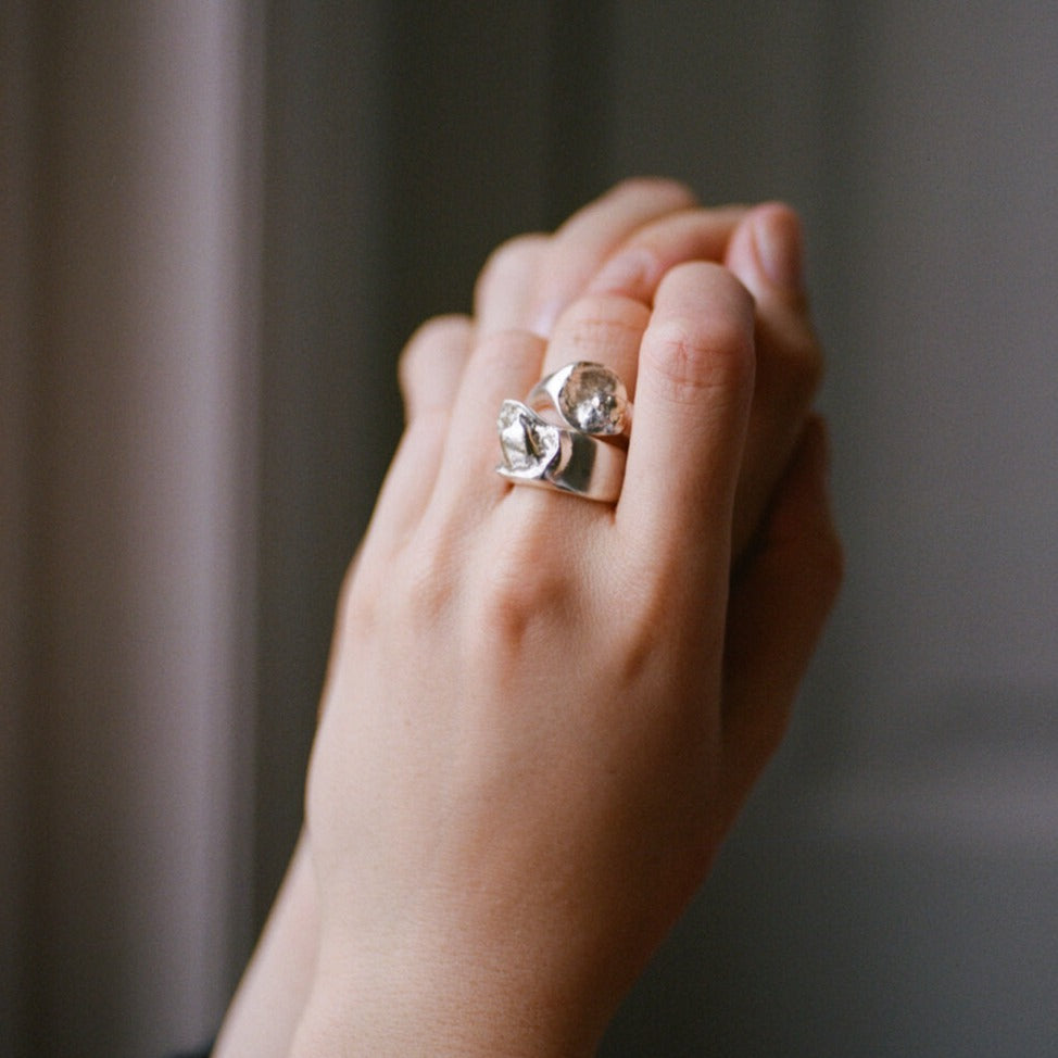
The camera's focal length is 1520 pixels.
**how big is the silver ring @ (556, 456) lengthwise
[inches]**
Probably 0.9 in.

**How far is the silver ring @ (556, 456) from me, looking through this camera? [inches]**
Somewhere near 9.4 in.

